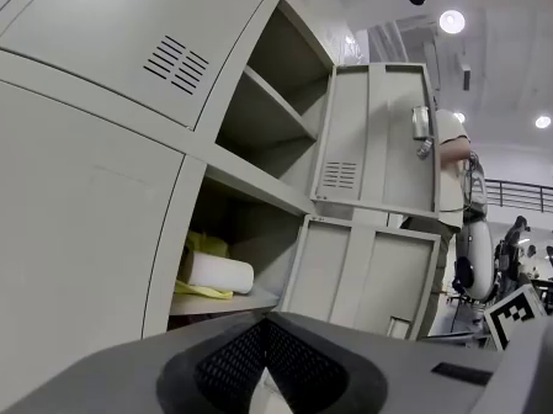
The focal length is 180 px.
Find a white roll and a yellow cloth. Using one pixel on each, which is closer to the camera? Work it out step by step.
White roll: pixel (205, 270), depth ~ 32.4 cm
Yellow cloth: pixel (198, 242), depth ~ 45.9 cm
Compare the depths: 32.4 < 45.9
Closer to the camera: white roll
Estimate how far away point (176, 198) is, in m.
0.20
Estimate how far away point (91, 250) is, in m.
0.14
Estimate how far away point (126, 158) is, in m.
0.16
